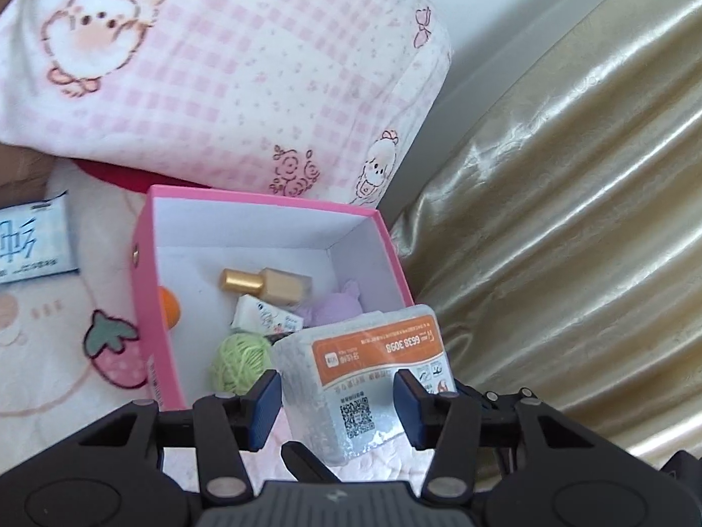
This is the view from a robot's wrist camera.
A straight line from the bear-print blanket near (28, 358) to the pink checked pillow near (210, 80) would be 33.0 centimetres long.
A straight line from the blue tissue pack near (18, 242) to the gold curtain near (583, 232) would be 87.1 centimetres long.
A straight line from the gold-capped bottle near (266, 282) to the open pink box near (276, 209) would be 8.3 centimetres long.
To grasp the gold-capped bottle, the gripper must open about 3.6 centimetres.
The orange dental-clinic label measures 1.7 centimetres across.
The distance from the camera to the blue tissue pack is 26.0 centimetres.
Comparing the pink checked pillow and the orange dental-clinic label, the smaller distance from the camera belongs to the orange dental-clinic label.
